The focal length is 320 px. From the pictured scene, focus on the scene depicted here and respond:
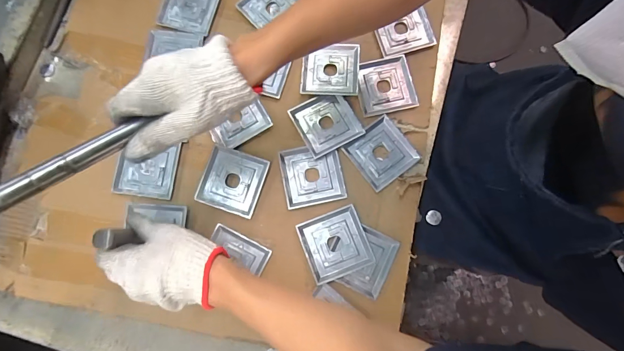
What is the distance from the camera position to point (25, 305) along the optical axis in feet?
1.502

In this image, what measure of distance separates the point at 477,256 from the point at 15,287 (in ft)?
2.230

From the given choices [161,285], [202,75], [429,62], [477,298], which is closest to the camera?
[202,75]

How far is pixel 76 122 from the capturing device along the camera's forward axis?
0.501m

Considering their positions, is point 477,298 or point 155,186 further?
point 477,298

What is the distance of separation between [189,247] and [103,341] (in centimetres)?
23.6

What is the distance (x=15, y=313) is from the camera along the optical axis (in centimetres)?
45.7

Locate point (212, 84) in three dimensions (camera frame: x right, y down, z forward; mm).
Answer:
(-89, -81, 285)

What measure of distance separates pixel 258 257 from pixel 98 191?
0.258m

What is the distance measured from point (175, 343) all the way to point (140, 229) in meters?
0.178

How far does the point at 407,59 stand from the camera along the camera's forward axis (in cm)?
51.9

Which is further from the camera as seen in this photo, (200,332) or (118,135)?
(200,332)

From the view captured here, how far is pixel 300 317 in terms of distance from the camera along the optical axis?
319 mm

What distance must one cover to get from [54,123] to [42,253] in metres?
0.197

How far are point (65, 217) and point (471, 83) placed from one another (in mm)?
665

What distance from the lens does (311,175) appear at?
49.0cm

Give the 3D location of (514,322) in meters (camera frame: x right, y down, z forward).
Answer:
(0.698, 0.508, 1.108)

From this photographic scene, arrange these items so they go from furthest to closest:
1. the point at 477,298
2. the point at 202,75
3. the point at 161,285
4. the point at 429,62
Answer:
the point at 477,298
the point at 429,62
the point at 161,285
the point at 202,75

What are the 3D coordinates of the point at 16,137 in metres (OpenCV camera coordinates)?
(-0.464, -0.059, 0.504)

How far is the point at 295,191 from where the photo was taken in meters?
0.487

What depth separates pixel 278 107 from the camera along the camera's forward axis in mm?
501

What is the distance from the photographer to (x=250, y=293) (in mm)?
335

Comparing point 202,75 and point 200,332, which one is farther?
point 200,332
